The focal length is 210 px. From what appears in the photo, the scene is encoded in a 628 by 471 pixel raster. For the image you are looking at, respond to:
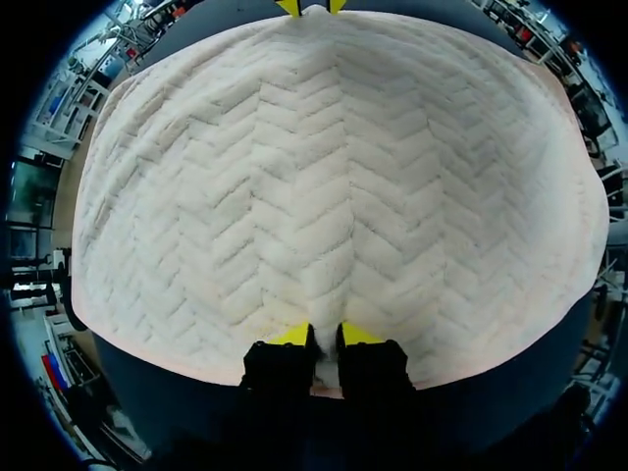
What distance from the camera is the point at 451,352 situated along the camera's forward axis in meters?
0.105

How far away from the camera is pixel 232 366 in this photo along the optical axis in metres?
0.112

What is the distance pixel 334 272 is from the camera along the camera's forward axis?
10.9cm

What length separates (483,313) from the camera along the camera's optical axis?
10.3 cm

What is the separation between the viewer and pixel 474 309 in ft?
0.340

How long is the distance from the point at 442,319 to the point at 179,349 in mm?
186

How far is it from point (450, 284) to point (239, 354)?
0.138 metres

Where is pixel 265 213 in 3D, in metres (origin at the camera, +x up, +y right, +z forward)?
(0.016, -0.031, 0.111)

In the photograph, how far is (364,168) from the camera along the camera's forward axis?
0.350ft

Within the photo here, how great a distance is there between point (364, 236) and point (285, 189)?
0.163 feet

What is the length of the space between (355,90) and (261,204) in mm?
92

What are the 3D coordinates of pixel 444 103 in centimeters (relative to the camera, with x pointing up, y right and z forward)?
(9.5, 8.3, 10.0)

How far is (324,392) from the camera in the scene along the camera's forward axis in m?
0.100

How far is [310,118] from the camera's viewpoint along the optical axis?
10.6 centimetres

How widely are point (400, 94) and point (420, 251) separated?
10.1 cm

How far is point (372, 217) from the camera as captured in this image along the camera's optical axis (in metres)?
0.107

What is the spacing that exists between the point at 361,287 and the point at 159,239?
13.9 cm

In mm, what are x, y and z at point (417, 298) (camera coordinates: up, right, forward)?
(-32, 54, 107)
